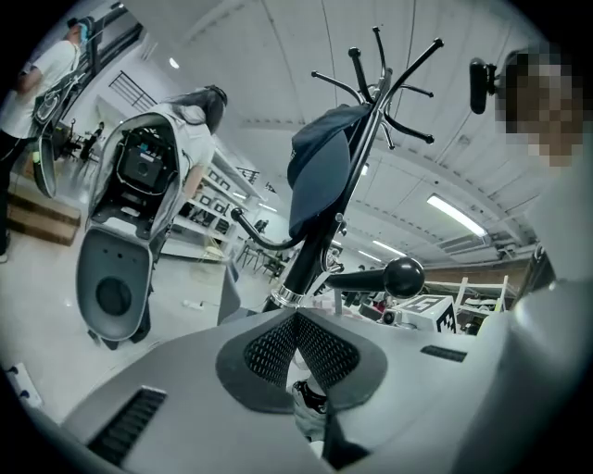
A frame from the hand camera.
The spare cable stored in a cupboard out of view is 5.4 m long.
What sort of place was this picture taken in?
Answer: An indoor workshop or lab
Compare the depth of the spot at pixel (320, 171) and the surface at (372, 171); which is closer to the camera?
Answer: Measured from the camera, the closer of the spot at pixel (320, 171) and the surface at (372, 171) is the spot at pixel (320, 171).
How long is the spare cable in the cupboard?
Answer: The spare cable is 5.4 m long.
What is the distance between the camera and the surface at (225, 305)?
Answer: From where the picture was taken, the surface at (225, 305) is about 0.70 meters away.
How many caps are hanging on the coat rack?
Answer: One
Let me know the depth of the surface at (205, 263).
Answer: From where the picture was taken, the surface at (205, 263) is about 2.50 meters away.
Report the depth difference of the surface at (283, 180) with respect to the surface at (270, 155).
Answer: Along the optical axis, the surface at (283, 180) lies beyond the surface at (270, 155) by 0.94 meters.
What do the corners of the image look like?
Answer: Dark, with a rounded fisheye edge
